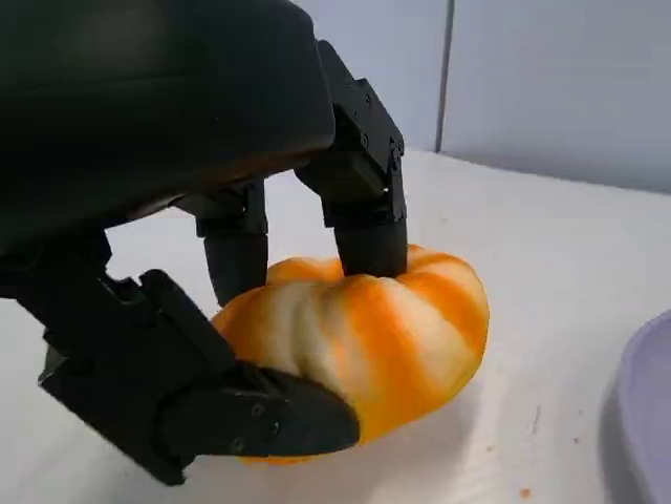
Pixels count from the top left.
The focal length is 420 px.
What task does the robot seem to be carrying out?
It seems to be grasping a rounded, striped object on a white surface, perhaps to pick it up or move it.
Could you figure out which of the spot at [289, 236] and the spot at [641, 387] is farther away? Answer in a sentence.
As for the spot at [289, 236] and the spot at [641, 387], the farther away is the spot at [289, 236].
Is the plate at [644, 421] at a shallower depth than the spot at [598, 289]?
yes
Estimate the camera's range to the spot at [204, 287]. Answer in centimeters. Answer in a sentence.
The estimated depth of the spot at [204, 287] from the camera is 27.5 cm.
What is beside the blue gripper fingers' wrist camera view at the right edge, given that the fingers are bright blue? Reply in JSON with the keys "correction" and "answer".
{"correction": "The gripper fingers are black, not bright blue.", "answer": "Part of a pale purple object with a curved rim is at the right edge."}
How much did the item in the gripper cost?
The photo can't show what it cost, so I can't tell.
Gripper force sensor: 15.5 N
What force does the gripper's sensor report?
The gripper's force sensor reports 15.5 N.
